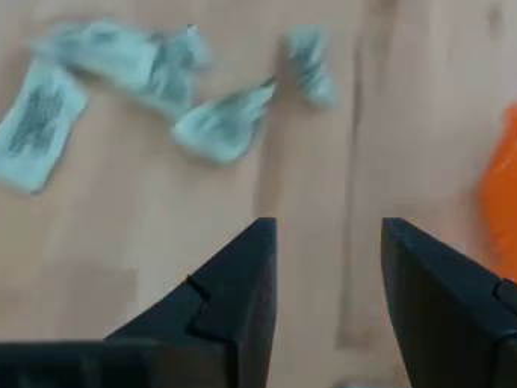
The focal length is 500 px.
<question>Along the approach vector, what's the offset from the TCP to the pale green packet located at 29,139? Measure in millimetres. Leave out the unit.</question>
<answer>116</answer>
<question>Measure the sideways offset of the pale green packet located at 29,139 from the jaws. Measure in millimetres. Leave out the unit. Use signs: + is left.</question>
<answer>130</answer>
